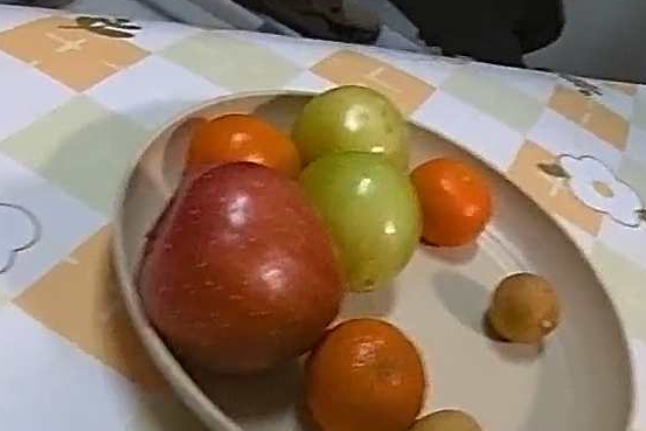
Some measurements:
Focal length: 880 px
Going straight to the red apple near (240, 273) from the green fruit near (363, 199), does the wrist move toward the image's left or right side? Left
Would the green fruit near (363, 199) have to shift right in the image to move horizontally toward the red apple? No
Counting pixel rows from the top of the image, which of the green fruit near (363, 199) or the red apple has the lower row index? The green fruit
